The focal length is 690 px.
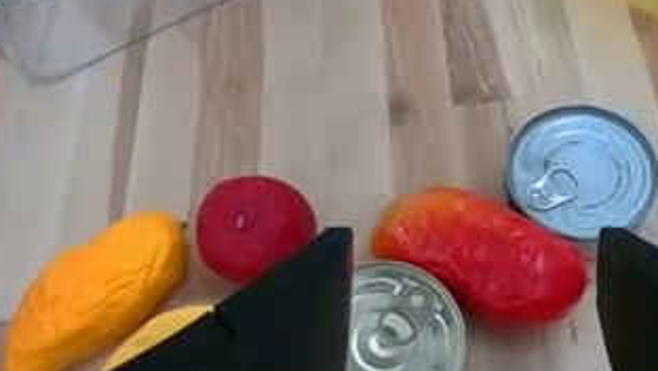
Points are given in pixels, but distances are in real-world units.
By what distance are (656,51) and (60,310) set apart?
0.400m

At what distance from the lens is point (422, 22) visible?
48.9cm

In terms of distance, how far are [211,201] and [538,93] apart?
22.1 centimetres

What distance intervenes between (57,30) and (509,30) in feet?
1.039

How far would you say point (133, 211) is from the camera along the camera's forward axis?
1.528 ft

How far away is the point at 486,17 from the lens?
0.480 meters

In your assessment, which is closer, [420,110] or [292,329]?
[292,329]

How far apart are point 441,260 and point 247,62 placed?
8.97 inches

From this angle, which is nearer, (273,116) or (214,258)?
(214,258)

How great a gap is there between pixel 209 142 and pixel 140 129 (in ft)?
0.177

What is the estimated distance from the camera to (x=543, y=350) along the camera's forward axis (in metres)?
0.371

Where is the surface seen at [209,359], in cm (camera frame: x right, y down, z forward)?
(-1.1, 1.6, 6.7)

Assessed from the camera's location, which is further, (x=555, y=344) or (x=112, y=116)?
(x=112, y=116)

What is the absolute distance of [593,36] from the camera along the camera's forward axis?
17.86 inches

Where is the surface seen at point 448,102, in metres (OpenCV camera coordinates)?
(0.081, -0.056, 0.454)

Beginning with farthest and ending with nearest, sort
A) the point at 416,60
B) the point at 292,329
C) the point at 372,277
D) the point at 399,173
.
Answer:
1. the point at 416,60
2. the point at 399,173
3. the point at 372,277
4. the point at 292,329

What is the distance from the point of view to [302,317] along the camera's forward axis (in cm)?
7.7

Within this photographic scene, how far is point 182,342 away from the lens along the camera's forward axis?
71 millimetres

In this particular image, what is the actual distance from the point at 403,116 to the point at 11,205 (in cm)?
27.0

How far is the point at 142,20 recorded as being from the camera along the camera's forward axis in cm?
52.3

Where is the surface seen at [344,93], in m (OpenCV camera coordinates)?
(0.012, -0.064, 0.475)

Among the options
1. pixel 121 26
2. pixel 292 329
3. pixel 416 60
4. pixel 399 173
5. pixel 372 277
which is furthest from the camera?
pixel 121 26

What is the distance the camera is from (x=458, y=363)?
0.337m
